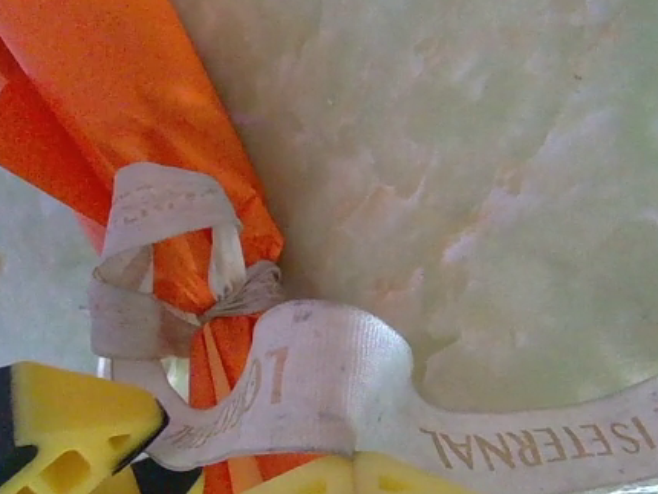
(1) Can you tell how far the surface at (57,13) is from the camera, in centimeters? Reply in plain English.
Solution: Seen from the camera, the surface at (57,13) lies at a depth of 20.9 centimeters.
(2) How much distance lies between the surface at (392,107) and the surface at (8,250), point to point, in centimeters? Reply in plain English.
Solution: Going straight from the surface at (392,107) to the surface at (8,250) covers 33.4 centimeters.
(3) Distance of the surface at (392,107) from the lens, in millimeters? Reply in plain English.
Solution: The surface at (392,107) sits 206 millimeters from the camera.
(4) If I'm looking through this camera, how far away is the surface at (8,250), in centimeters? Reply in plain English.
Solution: From the viewpoint of this photo, the surface at (8,250) is 42.3 centimeters away.
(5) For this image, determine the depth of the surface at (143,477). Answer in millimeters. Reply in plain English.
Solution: Looking through the camera, the surface at (143,477) is about 181 millimeters away.
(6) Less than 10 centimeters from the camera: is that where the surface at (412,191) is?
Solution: No
